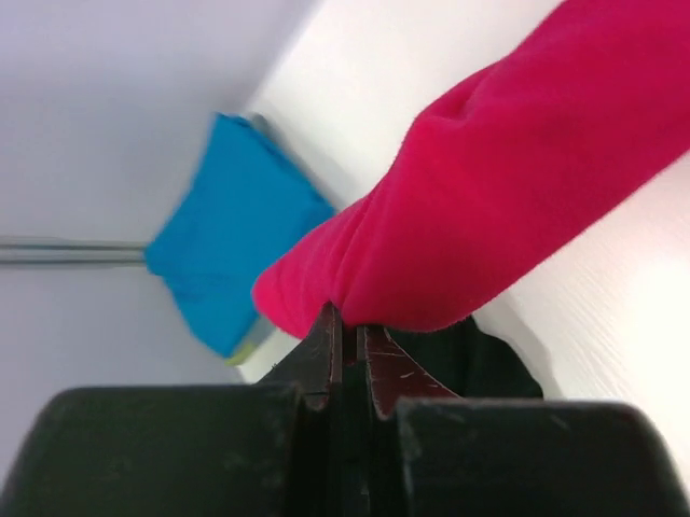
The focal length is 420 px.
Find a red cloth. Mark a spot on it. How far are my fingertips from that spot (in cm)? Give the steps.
Where the fingertips would meet: at (353, 313), depth ≈ 14.9 cm
Red cloth: at (544, 139), depth ≈ 10.0 cm
Ahead = object depth - fingertip depth = 10.0 - 14.9 = -4.9 cm
Right of the fingertips ≈ 4.6 cm
Down from the fingertips ≈ -4.8 cm
Distance = √(ahead² + right² + down²) = √((-4.9)² + 4.6² + (-4.8)²) = 8.3 cm
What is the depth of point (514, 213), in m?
0.11
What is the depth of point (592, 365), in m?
0.36
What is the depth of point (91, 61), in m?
0.44
